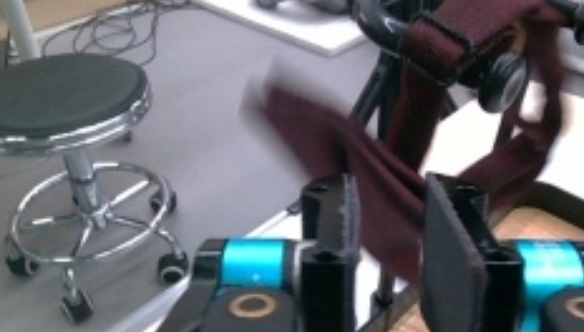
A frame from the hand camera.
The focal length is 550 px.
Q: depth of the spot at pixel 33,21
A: 2.295 metres
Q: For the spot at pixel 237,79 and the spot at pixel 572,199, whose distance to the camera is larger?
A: the spot at pixel 237,79
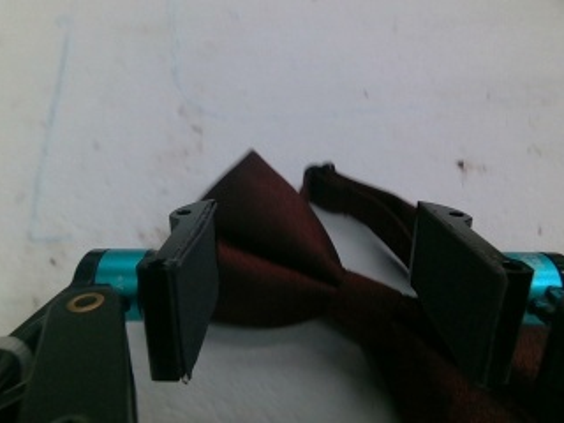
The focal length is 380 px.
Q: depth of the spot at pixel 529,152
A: 0.178 metres
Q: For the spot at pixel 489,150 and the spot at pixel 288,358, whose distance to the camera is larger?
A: the spot at pixel 489,150
